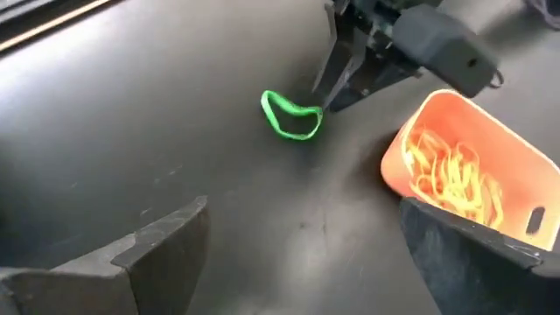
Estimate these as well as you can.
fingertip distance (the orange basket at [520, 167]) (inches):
10.9
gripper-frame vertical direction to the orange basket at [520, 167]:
down
